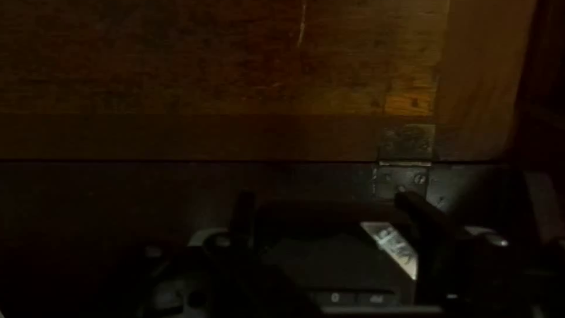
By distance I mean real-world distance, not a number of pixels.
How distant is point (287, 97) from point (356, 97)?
0.053 meters

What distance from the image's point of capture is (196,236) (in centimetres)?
35.5

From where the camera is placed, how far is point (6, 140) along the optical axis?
33.2cm

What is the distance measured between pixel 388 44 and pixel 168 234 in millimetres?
235

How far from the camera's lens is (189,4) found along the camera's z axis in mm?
306

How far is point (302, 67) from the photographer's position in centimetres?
32.4

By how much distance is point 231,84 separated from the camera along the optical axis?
0.326 m

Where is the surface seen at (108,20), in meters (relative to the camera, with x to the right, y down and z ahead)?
(-0.127, -0.101, 0.306)

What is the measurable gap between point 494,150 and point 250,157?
191 mm

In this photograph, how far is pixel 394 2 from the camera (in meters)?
0.311

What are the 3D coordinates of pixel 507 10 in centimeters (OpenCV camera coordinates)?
(15.6, -10.4, 31.4)

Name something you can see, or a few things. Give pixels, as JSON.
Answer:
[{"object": "remote", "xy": [337, 264]}]

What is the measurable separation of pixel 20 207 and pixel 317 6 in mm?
293

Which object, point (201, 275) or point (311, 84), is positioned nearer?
point (201, 275)

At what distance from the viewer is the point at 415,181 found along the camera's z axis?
1.172 feet

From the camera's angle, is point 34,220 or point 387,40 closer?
point 387,40

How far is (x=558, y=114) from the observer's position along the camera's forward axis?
96.1cm

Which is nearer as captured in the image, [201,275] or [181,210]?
[201,275]
